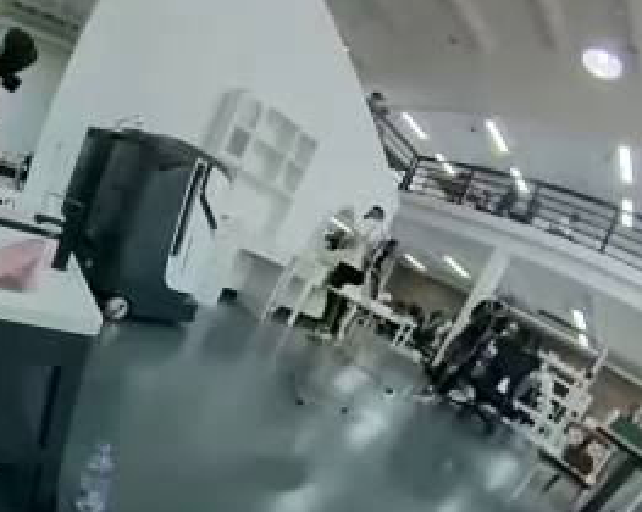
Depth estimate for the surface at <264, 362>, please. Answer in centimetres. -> 246.8 cm, roughly.
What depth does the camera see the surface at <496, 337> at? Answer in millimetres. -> Around 4397 mm.
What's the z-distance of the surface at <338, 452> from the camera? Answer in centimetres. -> 163.6 cm or so.
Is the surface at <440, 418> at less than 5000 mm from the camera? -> Yes.
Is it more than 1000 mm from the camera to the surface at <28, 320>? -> No.
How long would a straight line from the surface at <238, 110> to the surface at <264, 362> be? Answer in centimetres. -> My estimate is 218.4 cm.
